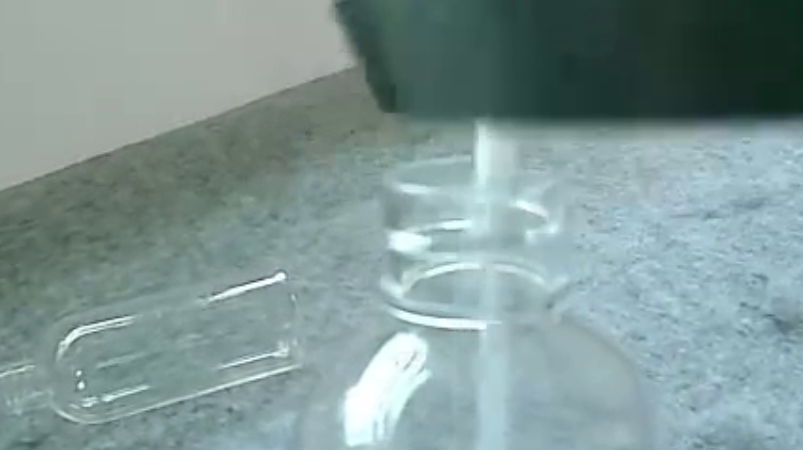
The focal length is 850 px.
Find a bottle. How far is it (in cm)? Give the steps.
Position in the image: (114, 362)
Edge pixels: (3, 392), (295, 311)
Size in pixels = sqrt((295 - 3)^2 + (392 - 311)^2) = 303 px
Physical size: about 12.1 cm
Distance from the camera = focal length * physical size / size in pixels = 850 * 12.1 / 303 = 33.9 cm
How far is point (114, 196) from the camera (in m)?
0.466
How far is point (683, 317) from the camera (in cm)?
36.6
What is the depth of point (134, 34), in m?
0.495
